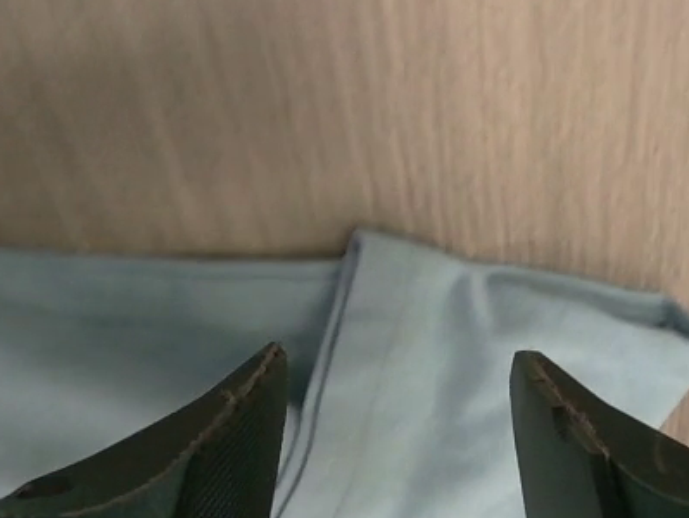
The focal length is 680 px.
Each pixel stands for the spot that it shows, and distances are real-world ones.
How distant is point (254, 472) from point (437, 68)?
0.11 metres

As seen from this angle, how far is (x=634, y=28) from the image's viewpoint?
179 millimetres

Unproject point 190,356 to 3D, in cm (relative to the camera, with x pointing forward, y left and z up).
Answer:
(21.1, 4.6, -3.0)

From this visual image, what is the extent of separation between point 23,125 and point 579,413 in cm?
14.5

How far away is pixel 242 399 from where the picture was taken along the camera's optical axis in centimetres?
11.3

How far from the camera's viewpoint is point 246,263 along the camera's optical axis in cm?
19.9

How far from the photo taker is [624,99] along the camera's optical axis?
7.41 inches

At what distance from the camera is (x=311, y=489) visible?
248 millimetres

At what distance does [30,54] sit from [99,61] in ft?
0.05

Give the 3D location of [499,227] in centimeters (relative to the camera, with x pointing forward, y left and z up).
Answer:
(20.5, -4.8, 1.0)

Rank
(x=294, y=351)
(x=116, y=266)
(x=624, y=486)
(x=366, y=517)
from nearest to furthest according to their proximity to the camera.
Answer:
(x=624, y=486) → (x=116, y=266) → (x=294, y=351) → (x=366, y=517)

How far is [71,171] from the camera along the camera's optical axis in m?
0.18

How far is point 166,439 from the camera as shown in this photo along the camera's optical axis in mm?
96

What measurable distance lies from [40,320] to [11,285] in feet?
0.04

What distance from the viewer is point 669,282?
0.736ft

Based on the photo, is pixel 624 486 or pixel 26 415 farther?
pixel 26 415

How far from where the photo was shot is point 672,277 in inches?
8.80

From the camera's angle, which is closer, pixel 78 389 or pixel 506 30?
pixel 506 30

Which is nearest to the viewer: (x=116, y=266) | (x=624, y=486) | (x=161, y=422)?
(x=624, y=486)

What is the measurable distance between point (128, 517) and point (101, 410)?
158mm

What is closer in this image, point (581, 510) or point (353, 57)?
point (581, 510)

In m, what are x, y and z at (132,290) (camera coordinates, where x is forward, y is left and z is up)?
(0.199, 0.059, -0.009)

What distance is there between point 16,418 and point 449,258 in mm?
138
